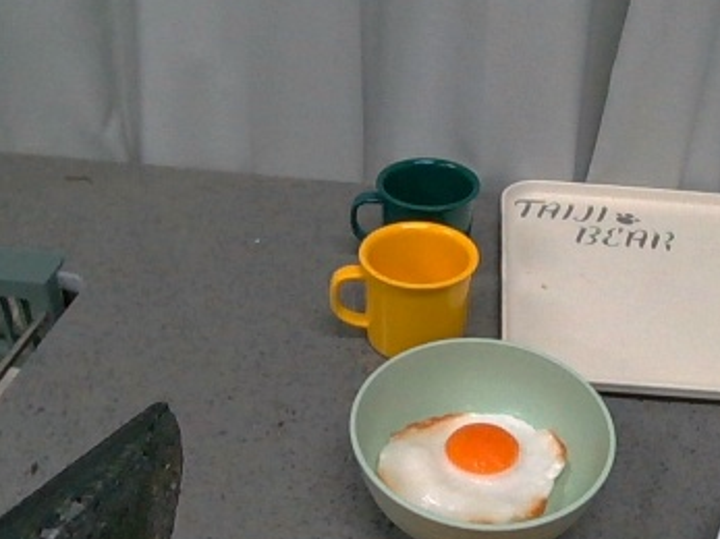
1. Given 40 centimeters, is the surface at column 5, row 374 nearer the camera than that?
Nope
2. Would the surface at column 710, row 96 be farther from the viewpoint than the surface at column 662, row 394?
Yep
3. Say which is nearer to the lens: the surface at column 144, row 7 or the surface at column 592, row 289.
surface at column 592, row 289
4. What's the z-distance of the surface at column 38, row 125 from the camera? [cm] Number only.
79.0
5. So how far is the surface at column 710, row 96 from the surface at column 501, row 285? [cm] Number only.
25.1
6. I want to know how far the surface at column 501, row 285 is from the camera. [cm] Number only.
60.8
